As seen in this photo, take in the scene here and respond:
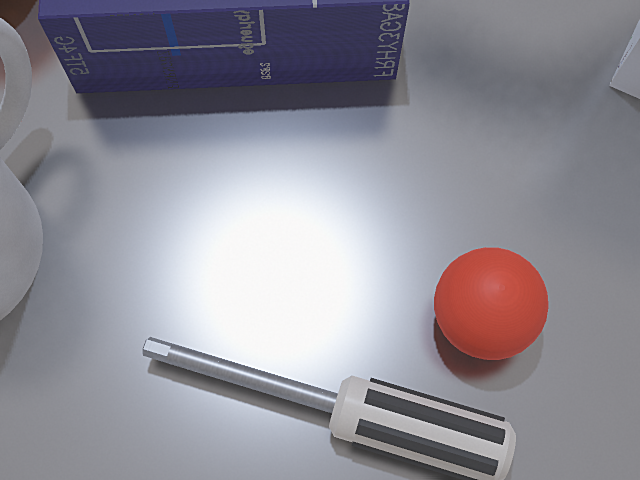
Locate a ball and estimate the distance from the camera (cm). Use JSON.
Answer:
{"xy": [491, 303], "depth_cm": 31.3}

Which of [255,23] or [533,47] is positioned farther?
[533,47]

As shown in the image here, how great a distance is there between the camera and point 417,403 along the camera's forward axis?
0.320 metres

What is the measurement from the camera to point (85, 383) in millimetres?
344

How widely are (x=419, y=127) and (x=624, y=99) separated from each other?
9.2 cm

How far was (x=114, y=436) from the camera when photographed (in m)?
0.338

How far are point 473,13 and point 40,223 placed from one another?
0.700 feet

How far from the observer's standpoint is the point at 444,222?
36.8 centimetres

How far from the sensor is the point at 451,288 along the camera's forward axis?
1.058ft

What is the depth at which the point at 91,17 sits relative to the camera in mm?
332

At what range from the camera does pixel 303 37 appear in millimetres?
353

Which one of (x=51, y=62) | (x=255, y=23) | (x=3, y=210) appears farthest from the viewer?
(x=51, y=62)

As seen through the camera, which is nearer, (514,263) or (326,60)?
(514,263)

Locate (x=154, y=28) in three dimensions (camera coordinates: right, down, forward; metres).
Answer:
(-0.064, -0.082, 0.342)

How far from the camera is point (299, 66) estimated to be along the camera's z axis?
1.228ft

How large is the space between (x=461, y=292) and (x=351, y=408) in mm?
58

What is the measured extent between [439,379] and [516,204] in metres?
0.083

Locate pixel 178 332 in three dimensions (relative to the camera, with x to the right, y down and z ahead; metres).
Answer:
(-0.057, 0.037, 0.351)
